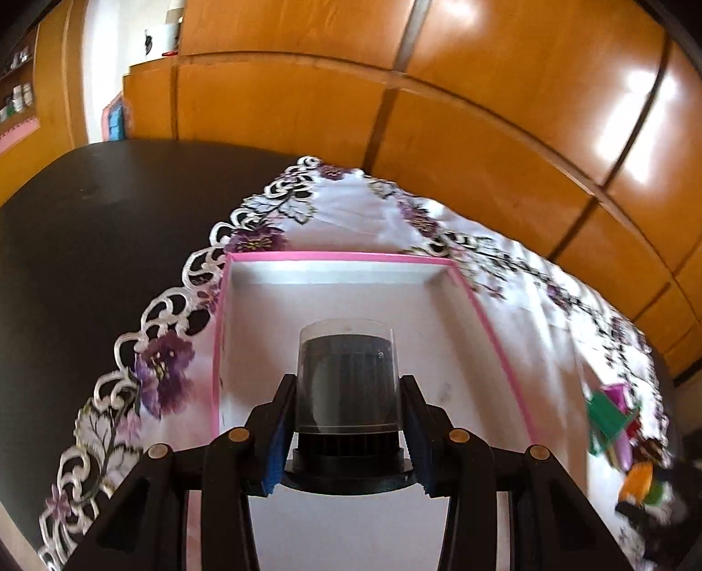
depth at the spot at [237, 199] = 0.28 meters
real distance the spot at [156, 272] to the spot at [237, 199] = 0.13 meters
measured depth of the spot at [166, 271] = 0.20 meters
